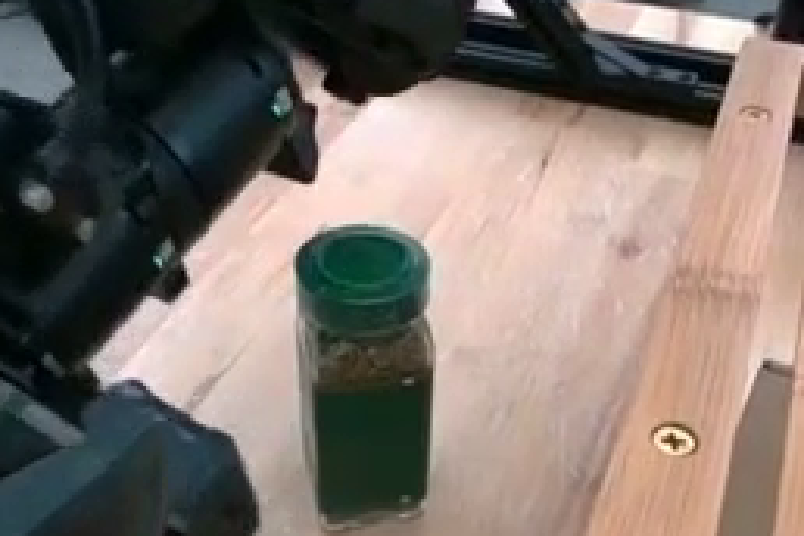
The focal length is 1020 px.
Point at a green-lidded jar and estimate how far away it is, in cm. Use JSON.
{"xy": [359, 263], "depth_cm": 33.4}
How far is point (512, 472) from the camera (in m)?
0.404
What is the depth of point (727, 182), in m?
0.260
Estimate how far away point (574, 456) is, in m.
0.412
